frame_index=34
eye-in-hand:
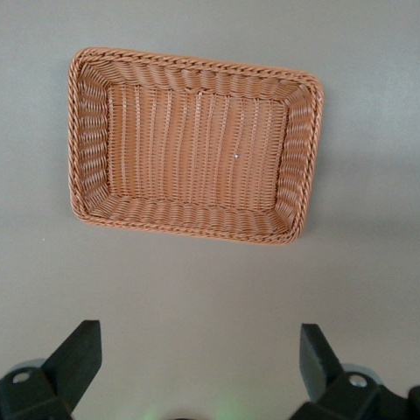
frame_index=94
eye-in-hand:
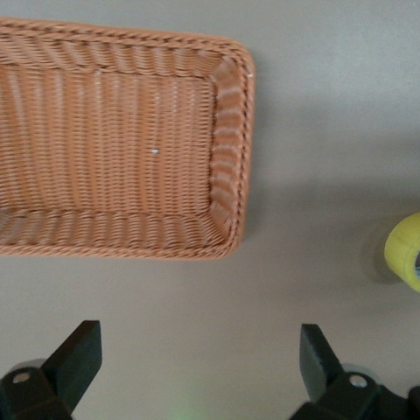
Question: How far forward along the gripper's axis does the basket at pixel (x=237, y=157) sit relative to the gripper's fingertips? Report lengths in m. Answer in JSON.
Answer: {"answer_m": 0.226}

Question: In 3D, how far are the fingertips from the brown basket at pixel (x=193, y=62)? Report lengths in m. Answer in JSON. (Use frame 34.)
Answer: {"answer_m": 0.386}

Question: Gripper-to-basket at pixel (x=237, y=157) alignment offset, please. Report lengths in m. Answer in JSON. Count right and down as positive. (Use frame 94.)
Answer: {"right_m": 0.027, "down_m": -0.106}

